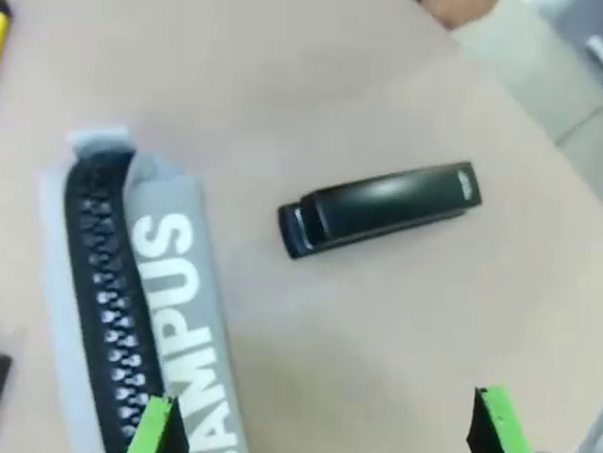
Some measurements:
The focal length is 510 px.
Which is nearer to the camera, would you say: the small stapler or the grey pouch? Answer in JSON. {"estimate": "grey pouch"}
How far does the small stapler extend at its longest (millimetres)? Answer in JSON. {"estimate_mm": 120}
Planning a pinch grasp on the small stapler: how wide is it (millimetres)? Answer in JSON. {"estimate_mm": 30}
